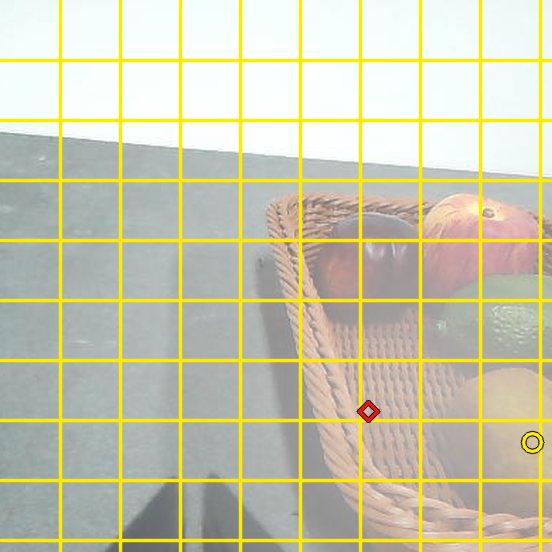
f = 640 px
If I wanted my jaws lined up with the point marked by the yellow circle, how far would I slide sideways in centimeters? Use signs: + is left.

-12.9

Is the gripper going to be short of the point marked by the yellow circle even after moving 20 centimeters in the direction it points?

Nope.

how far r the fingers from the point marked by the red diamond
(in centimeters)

21.7

